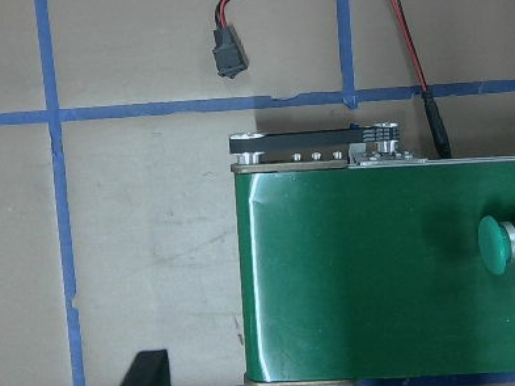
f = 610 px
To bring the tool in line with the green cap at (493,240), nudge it right.
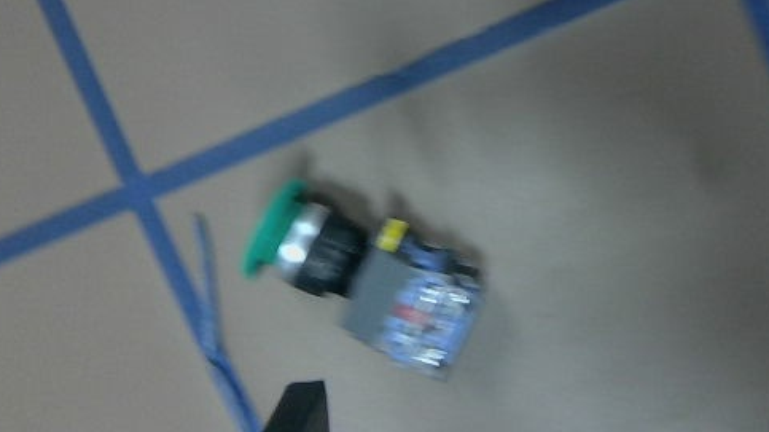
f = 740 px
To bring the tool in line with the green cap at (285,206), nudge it left.
